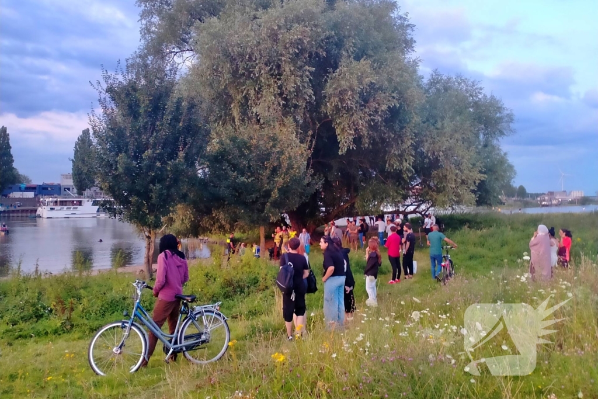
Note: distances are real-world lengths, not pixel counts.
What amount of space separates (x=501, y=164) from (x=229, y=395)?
28.9 meters

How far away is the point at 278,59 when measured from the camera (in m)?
18.7

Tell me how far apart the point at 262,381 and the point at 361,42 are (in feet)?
58.7

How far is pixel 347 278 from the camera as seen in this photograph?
28.3ft

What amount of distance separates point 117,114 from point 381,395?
12985 millimetres

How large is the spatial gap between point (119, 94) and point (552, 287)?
12.9 m

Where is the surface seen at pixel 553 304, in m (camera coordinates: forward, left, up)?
(6.30, -3.40, -1.40)

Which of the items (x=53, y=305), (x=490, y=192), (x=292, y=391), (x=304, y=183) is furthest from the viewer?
(x=490, y=192)

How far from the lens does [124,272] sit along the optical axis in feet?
55.1

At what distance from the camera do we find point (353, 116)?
746 inches

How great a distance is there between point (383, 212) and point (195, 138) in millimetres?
13584

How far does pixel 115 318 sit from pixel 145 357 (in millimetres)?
4268

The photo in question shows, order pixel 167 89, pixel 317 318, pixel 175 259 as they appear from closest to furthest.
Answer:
pixel 175 259
pixel 317 318
pixel 167 89

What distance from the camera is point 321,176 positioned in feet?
73.0

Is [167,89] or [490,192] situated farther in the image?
[490,192]

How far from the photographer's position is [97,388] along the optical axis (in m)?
5.57

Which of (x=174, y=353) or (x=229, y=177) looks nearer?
(x=174, y=353)

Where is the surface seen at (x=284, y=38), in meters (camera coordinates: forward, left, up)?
(18.22, 0.58, 6.21)

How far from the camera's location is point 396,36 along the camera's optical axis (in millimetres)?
22125

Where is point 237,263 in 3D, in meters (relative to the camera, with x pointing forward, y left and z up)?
(13.09, 1.71, -1.77)

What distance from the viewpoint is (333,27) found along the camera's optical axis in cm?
1959

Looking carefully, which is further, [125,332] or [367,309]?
[367,309]

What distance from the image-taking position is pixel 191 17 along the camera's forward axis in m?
22.6
